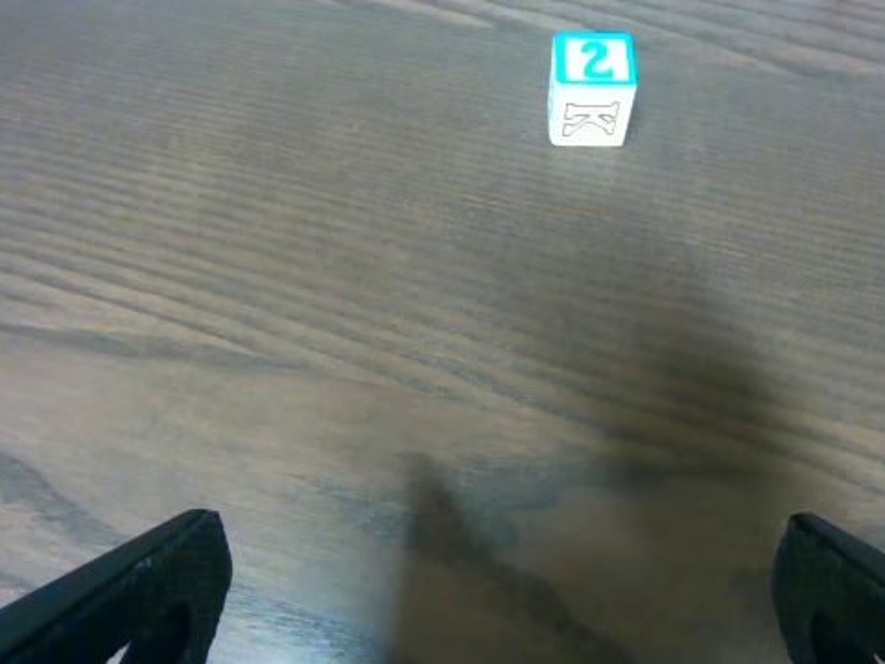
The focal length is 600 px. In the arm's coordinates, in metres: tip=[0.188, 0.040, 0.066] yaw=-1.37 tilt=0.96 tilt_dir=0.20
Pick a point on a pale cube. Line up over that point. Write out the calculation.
Pale cube: at (592, 58)
Where the gripper would land: (494, 592)
Error right in the image ~ 0.035 m
Error up in the image ~ 0.177 m
Image right, in the arm's axes = (cos(yaw), sin(yaw)) = (cos(-1.37), sin(-1.37)) = (0.199, -0.980)
Image up, in the arm's axes = (-sin(yaw), cos(yaw)) = (0.980, 0.199)
Move = error right * image right + error up * image up = 0.035 * (0.199, -0.980) + 0.177 * (0.980, 0.199) = (0.180, 0.001) m
New position = tip + move = (0.188, 0.040) + (0.180, 0.001) = (0.368, 0.041) m
Distance to move = sqrt(0.180**2 + 0.001**2) = 0.180 m
Lined up already (within 0.02 m)? 0.180 >= 0.02, so no
